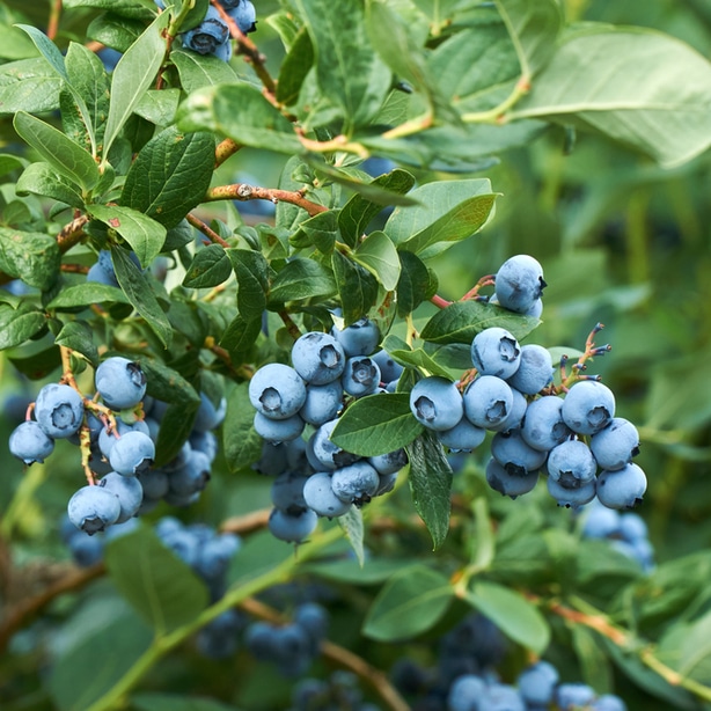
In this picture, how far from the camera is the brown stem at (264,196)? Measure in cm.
It's roughly 42.1 cm from the lens.

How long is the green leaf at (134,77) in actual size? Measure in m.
Probably 0.043 m.

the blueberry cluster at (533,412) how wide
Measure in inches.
Probably around 2.5 in.

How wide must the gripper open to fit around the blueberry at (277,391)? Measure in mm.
Around 16 mm across.

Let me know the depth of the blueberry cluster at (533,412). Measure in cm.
Depth: 41.6 cm.

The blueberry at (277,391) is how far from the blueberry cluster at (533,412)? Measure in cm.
Close to 7.2 cm.

